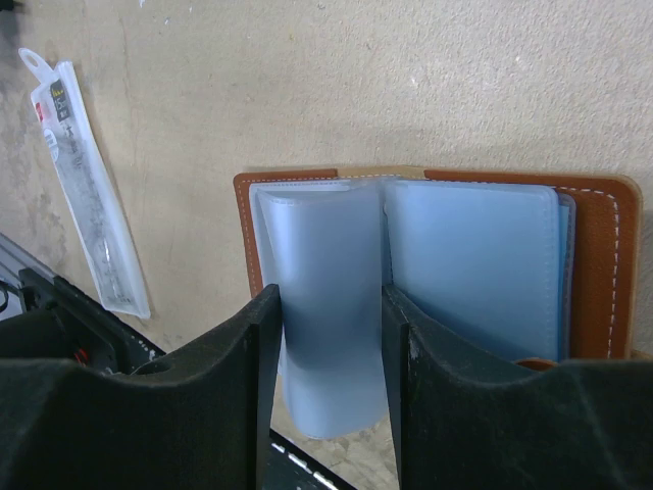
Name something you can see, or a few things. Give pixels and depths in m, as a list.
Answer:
- brown leather cover (602, 265): 0.107 m

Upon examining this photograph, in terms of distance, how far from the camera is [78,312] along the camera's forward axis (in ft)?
1.175

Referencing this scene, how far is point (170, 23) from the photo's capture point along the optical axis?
19.1 centimetres

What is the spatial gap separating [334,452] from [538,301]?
148 mm

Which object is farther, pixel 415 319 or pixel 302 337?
pixel 302 337

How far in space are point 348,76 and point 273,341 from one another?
9.5 cm

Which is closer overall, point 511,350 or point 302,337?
point 511,350

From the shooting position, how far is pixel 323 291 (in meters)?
0.130

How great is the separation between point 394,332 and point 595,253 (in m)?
0.058

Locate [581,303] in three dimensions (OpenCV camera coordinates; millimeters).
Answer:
(70, 15, 112)

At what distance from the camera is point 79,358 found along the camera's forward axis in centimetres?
36.9

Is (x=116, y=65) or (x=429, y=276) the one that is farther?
(x=116, y=65)

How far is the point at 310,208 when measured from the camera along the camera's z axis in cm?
12.0

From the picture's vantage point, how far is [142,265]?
278 millimetres

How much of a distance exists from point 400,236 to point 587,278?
5.4 cm

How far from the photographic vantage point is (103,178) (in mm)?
265

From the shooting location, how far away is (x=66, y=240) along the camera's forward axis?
35.0 cm

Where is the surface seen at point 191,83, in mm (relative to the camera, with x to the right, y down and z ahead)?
(-69, -81, 194)
